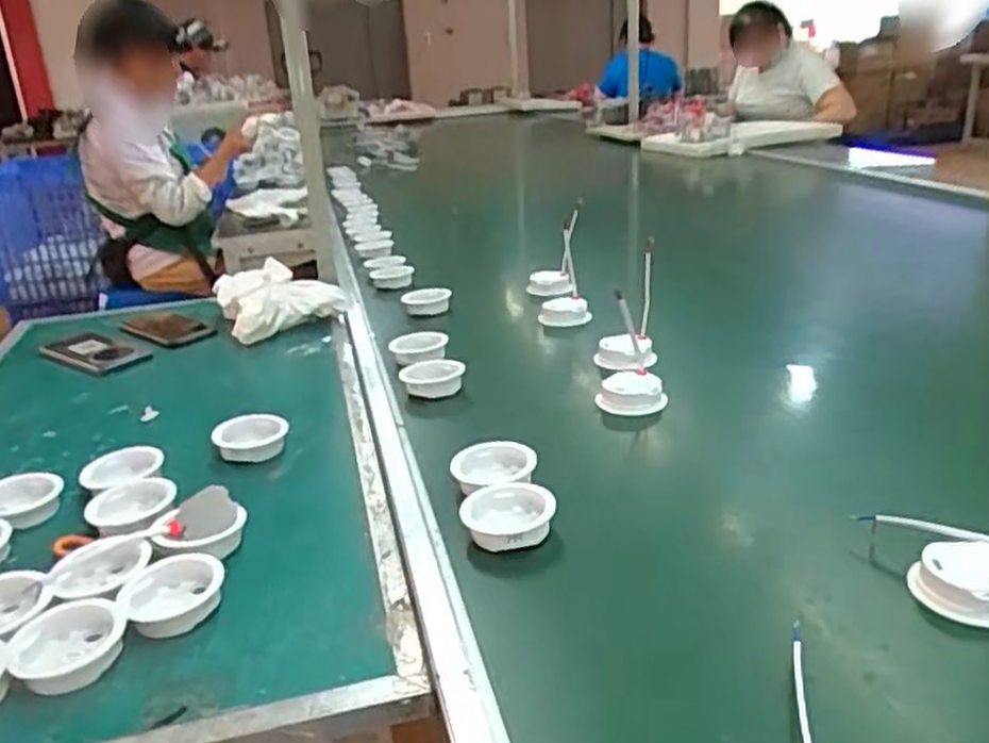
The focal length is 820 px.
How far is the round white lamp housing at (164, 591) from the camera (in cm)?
59.0
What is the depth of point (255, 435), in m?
0.80
